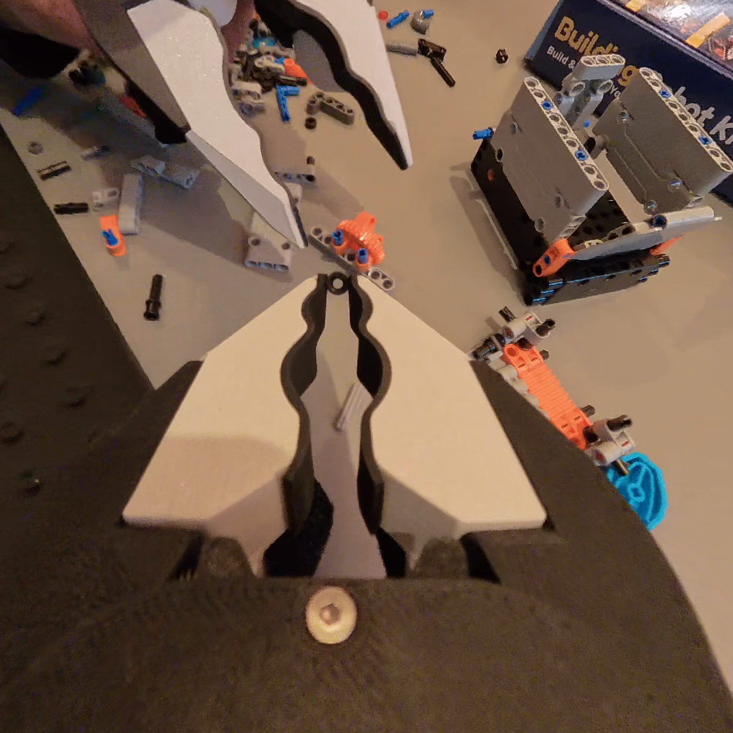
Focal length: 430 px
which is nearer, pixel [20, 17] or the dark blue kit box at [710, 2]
Pixel [20, 17]

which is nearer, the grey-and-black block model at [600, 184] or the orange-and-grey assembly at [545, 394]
The grey-and-black block model

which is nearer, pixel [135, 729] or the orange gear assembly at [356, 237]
Pixel [135, 729]

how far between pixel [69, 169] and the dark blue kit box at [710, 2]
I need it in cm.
41.4 centimeters

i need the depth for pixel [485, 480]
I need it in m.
0.073 meters

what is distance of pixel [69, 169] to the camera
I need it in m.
0.219 meters

